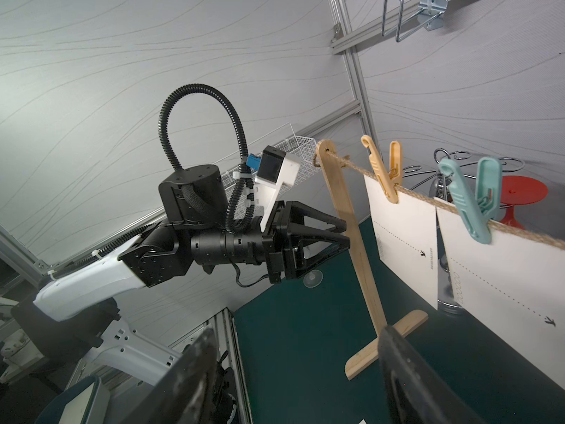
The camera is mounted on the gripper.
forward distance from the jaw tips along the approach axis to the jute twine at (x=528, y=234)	0.08 meters
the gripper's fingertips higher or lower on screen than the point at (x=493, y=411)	higher
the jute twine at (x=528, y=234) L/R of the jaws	right
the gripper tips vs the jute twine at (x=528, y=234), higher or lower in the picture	lower
